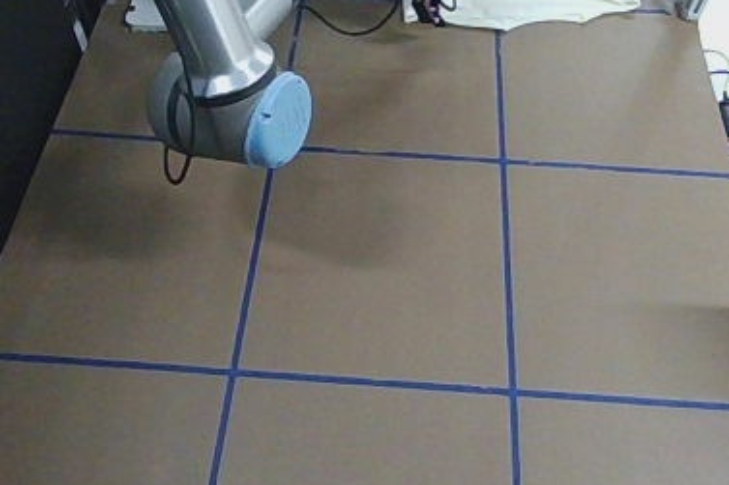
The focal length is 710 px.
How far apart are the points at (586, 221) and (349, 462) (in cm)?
53.9
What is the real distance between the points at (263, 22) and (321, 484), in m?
0.64
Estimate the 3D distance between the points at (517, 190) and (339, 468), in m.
0.53
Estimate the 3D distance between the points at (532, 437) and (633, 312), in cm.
25.7
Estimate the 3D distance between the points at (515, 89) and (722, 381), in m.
0.60
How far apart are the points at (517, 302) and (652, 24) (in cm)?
70.0
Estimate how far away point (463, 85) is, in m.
1.34
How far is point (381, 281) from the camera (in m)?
1.10
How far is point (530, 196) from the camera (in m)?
1.19
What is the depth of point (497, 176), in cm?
121.8
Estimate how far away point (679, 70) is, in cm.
135.8
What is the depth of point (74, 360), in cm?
102.9
